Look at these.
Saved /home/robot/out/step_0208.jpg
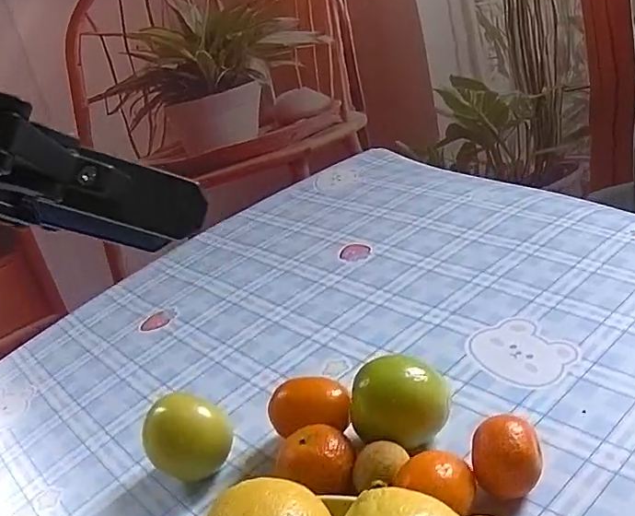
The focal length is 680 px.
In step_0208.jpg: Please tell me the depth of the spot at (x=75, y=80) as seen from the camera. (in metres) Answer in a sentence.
The range from the camera to the spot at (x=75, y=80) is 0.943 m.
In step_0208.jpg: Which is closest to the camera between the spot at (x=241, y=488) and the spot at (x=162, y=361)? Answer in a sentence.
Between the spot at (x=162, y=361) and the spot at (x=241, y=488), the nearer to the camera turns out to be the spot at (x=241, y=488).
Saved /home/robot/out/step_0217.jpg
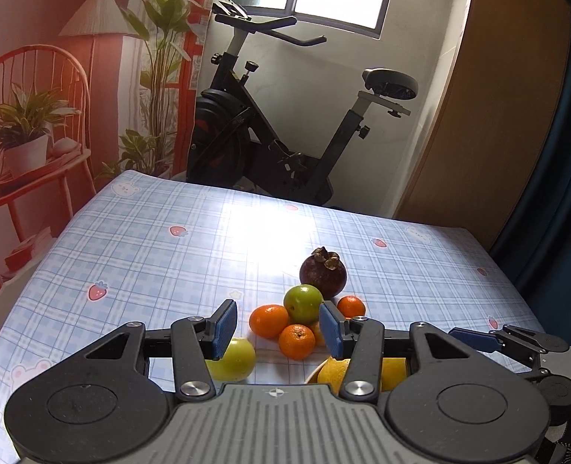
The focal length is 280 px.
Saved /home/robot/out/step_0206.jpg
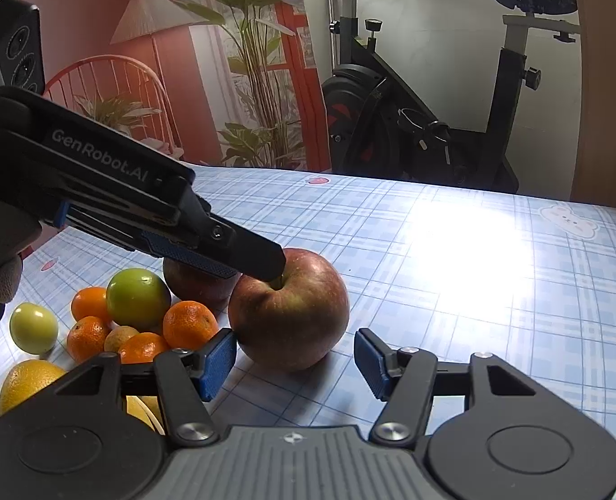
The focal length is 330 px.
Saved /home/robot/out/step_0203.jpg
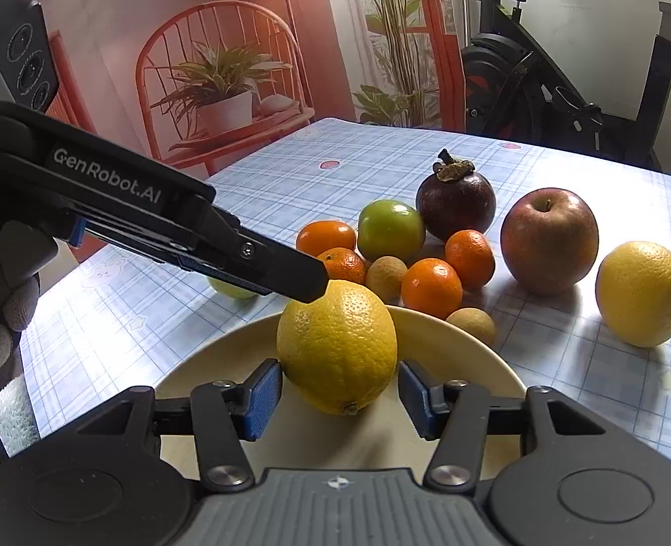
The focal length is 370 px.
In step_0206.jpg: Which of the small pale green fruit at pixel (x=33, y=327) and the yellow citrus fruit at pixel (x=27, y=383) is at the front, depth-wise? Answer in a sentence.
Of the two, the small pale green fruit at pixel (x=33, y=327) and the yellow citrus fruit at pixel (x=27, y=383), the one nearest the camera is the yellow citrus fruit.
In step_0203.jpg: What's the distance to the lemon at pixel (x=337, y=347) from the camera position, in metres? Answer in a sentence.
The photo places the lemon at pixel (x=337, y=347) at a depth of 0.134 m.
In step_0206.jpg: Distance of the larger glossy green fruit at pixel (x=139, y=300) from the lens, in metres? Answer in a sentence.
The range from the camera to the larger glossy green fruit at pixel (x=139, y=300) is 0.214 m.
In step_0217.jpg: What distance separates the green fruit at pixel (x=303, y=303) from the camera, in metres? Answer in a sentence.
The depth of the green fruit at pixel (x=303, y=303) is 0.296 m.
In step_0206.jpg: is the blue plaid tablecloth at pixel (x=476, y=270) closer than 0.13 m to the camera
no
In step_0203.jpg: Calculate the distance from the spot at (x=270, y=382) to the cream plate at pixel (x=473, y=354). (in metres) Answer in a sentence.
The estimated distance from the cream plate at pixel (x=473, y=354) to the spot at (x=270, y=382) is 0.101 m.
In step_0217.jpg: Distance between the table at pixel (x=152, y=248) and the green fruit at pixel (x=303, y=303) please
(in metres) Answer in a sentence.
The 3D distance between the table at pixel (x=152, y=248) and the green fruit at pixel (x=303, y=303) comes to 0.225 m.
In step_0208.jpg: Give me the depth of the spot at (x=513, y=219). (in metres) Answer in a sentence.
The spot at (x=513, y=219) lies at roughly 0.534 m from the camera.
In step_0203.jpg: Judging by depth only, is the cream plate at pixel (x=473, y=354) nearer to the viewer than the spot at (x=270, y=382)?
no
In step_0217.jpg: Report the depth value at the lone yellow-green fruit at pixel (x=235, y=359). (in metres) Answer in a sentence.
The camera's distance to the lone yellow-green fruit at pixel (x=235, y=359) comes out to 0.222 m.
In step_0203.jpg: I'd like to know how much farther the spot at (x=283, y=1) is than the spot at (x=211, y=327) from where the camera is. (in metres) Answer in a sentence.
Seen from the camera, the spot at (x=283, y=1) lies further off than the spot at (x=211, y=327) by about 0.499 m.
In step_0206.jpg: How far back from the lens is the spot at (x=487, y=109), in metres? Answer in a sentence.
Along the camera's viewing axis, the spot at (x=487, y=109) is 0.989 m out.
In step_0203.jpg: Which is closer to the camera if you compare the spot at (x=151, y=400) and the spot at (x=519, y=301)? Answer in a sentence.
Between the spot at (x=519, y=301) and the spot at (x=151, y=400), the nearer to the camera turns out to be the spot at (x=151, y=400).
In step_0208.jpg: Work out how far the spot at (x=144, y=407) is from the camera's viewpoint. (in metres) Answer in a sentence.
The camera is separated from the spot at (x=144, y=407) by 0.430 m.
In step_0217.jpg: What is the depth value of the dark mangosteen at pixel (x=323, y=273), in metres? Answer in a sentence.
Along the camera's viewing axis, the dark mangosteen at pixel (x=323, y=273) is 0.333 m out.
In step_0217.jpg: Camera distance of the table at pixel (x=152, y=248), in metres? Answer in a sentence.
In camera coordinates, the table at pixel (x=152, y=248) has a depth of 0.361 m.
